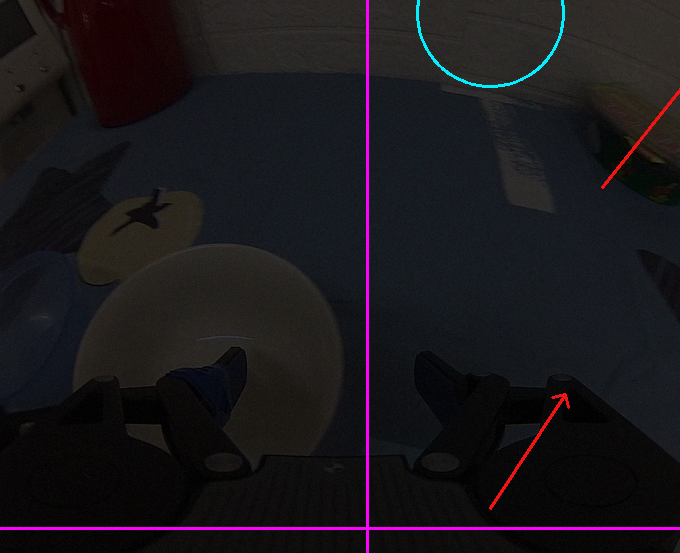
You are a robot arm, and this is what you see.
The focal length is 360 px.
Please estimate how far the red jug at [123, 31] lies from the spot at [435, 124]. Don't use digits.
Thirty-six centimetres
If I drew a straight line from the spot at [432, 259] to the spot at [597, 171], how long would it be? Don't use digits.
Twenty-one centimetres
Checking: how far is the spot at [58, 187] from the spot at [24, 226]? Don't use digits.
Six centimetres
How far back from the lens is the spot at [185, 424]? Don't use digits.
Seven centimetres
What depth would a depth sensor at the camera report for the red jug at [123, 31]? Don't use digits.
Twenty-nine centimetres
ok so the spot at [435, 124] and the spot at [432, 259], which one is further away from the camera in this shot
The spot at [435, 124]
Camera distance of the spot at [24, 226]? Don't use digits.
Twenty-seven centimetres
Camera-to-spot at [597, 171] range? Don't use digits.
Twenty-seven centimetres
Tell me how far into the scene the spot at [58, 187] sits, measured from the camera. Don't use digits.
Thirty centimetres
